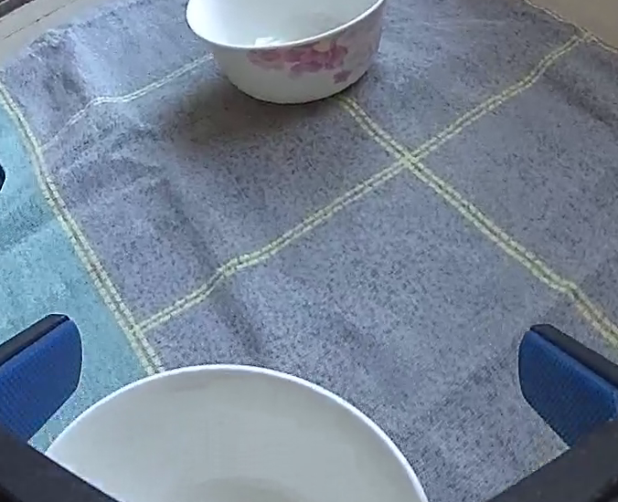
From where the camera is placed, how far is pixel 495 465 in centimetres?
23.8

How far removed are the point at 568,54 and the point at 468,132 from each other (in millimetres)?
85

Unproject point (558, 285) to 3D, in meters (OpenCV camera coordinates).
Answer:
(0.107, 0.017, 0.278)

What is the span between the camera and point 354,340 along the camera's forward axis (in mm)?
278

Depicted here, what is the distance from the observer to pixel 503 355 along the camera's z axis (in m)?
0.264

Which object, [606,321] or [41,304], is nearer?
[606,321]

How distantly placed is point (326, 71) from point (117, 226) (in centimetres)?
13.1

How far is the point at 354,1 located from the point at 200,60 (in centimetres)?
10.3

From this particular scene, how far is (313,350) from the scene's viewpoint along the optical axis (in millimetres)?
278

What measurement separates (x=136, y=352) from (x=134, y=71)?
8.07 inches

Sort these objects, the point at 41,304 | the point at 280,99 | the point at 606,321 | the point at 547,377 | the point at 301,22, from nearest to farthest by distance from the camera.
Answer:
the point at 547,377
the point at 606,321
the point at 41,304
the point at 280,99
the point at 301,22

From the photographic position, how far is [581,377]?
0.104 m

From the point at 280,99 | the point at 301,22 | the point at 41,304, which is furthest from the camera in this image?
the point at 301,22

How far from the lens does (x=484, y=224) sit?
30.4 cm

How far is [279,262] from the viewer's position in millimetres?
306

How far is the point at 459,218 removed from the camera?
308 mm

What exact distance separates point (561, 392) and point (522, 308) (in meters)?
0.170

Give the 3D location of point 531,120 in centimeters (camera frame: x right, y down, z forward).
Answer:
(11.8, -6.7, 34.0)

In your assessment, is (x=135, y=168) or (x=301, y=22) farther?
(x=301, y=22)

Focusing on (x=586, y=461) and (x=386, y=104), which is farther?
(x=386, y=104)

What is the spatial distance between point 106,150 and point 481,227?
20.4cm

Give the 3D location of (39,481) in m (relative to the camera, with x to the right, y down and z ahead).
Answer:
(-0.028, 0.025, 0.065)

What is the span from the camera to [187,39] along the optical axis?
0.425 m
